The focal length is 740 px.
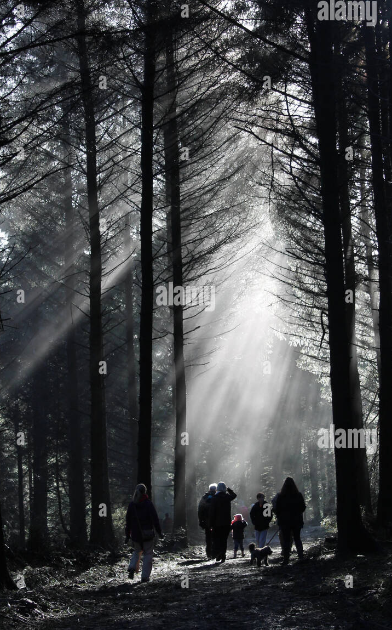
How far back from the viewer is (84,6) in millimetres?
11548

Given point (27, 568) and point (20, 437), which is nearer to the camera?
point (27, 568)

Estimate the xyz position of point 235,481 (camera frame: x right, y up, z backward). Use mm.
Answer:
(2701, -11333, -50589)

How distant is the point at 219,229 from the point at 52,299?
49.1 ft

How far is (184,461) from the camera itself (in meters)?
20.2

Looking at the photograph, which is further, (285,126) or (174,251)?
(174,251)

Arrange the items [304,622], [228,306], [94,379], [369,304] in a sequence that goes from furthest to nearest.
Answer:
[228,306] > [369,304] > [94,379] > [304,622]

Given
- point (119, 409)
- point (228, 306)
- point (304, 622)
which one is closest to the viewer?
point (304, 622)

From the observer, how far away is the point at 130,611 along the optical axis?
815 centimetres

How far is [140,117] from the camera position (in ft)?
62.0

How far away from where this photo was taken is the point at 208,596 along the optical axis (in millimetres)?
9289

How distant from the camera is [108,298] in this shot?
114 feet

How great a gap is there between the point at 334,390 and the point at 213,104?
8.86 metres

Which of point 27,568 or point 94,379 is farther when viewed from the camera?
point 94,379

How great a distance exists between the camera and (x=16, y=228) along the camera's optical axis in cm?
2727

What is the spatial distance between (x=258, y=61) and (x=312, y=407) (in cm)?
3960

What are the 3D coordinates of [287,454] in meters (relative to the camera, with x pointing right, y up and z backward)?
(6.09, -9.24, -49.44)

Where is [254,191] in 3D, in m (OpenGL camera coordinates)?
(1.54, 3.23, -19.59)

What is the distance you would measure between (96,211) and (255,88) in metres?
6.21

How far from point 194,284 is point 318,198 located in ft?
19.4

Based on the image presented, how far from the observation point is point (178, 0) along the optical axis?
13.2 m

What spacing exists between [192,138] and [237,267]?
226 inches

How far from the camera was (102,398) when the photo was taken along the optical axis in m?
17.7
